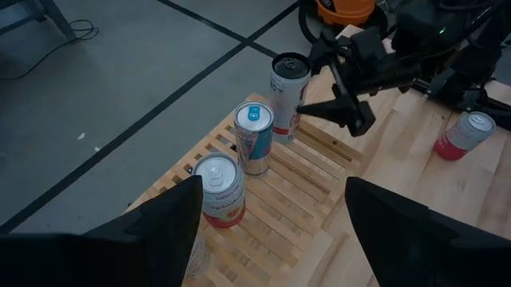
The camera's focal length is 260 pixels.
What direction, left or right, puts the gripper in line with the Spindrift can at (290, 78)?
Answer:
right
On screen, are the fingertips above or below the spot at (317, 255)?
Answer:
above
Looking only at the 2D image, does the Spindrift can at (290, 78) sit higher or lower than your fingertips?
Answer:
higher
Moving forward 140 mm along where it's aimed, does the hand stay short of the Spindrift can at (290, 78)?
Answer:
yes
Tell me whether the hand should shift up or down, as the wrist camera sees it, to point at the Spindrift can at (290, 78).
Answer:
up
